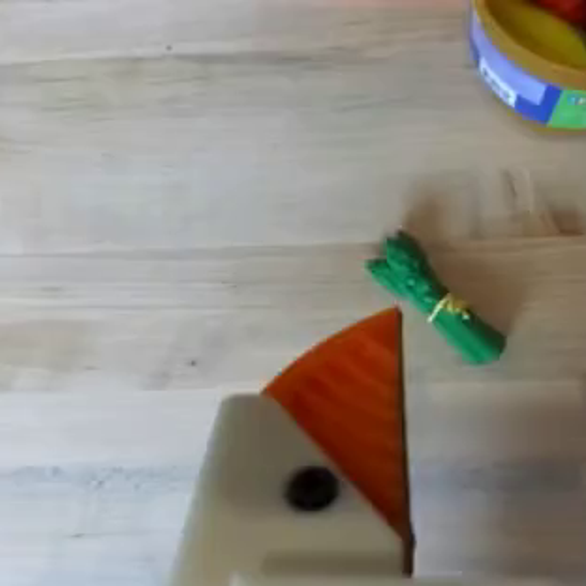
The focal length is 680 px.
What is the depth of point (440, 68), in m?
0.488
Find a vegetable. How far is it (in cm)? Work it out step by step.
Position in the image: (438, 303)
Opposite edges: (380, 245), (494, 359)
Span in the image = √((494 - 380)² + (359 - 245)²) = 161 px
Physical span ≈ 10.3 cm
Distance = focal length × physical span / span in the image = 680 × 10.3 / 161 = 43.5 cm
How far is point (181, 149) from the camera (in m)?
0.484
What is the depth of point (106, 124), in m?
0.492
